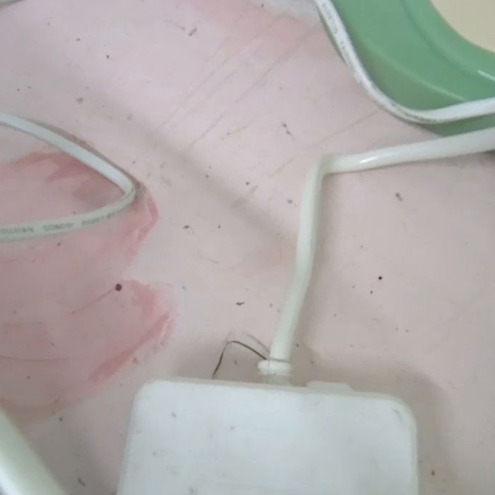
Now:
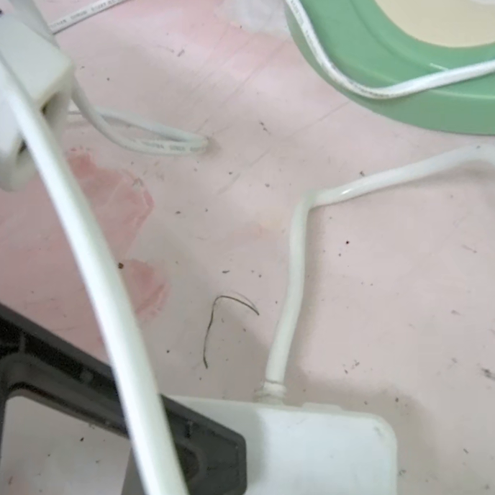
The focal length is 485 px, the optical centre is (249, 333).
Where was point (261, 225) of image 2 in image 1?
[281, 250]
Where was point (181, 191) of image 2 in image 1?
[190, 201]
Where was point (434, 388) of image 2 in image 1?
[475, 463]
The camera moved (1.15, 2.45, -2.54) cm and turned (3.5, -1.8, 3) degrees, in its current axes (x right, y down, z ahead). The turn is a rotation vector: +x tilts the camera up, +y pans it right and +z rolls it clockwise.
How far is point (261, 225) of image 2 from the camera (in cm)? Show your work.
Match in image 1: (281, 250)
Lens distortion: small, but non-square pixels can throw off triangulation
Estimated depth: about 20.7 cm
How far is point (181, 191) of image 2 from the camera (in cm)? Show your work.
Match in image 1: (190, 201)
Lens distortion: small, but non-square pixels can throw off triangulation
Estimated depth: about 22.1 cm
